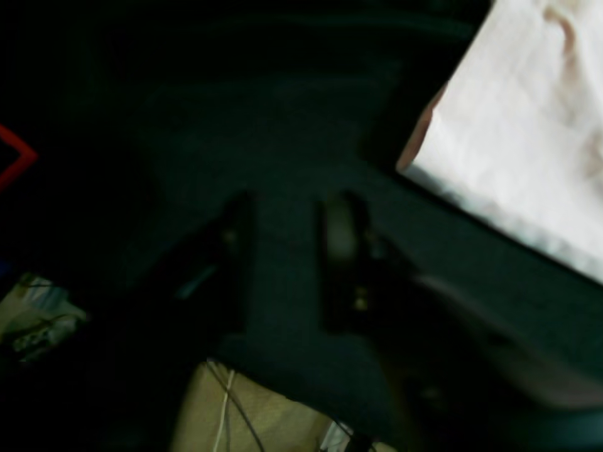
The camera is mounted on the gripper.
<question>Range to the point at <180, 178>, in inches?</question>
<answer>Roughly 7 in from the viewpoint.</answer>
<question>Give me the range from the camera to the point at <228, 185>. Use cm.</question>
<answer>It's about 19 cm away.</answer>
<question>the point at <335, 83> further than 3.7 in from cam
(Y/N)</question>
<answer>Y</answer>
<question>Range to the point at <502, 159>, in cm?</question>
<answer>The point at <502, 159> sits about 19 cm away.</answer>
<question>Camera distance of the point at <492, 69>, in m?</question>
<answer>The depth is 0.19 m.</answer>
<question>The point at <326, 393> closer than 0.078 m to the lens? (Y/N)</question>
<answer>N</answer>
